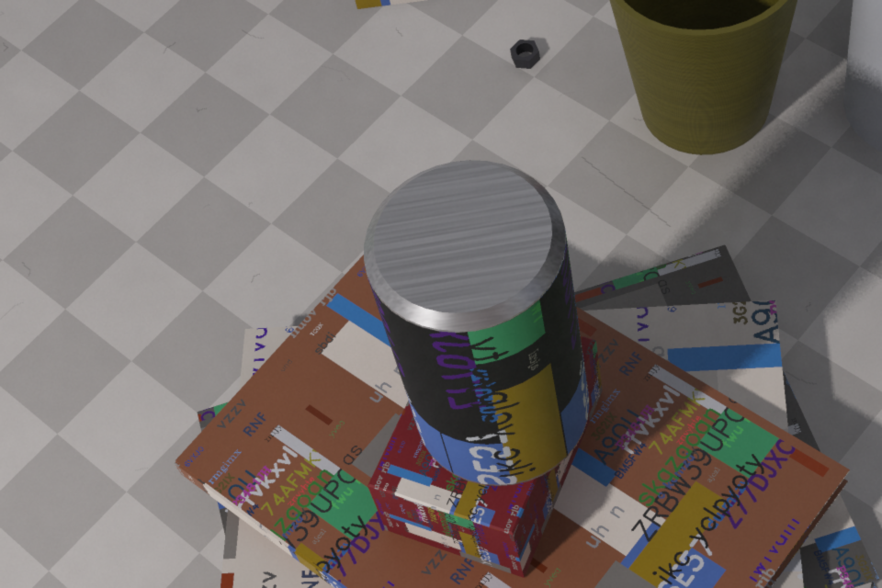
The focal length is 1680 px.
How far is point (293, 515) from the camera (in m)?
0.681
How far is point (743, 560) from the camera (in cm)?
64.4
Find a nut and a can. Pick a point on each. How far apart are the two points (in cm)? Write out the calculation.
Nut: pixel (525, 48), depth ≈ 83.8 cm
Can: pixel (481, 319), depth ≈ 52.7 cm
Gap across the image ≈ 13.3 cm
Depth gap = 83.8 − 52.7 = 31.1 cm
Total distance = √(gap across the image² + depth gap²) = √(13.3² + 31.1²) = 33.8 cm
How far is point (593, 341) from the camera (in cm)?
65.5
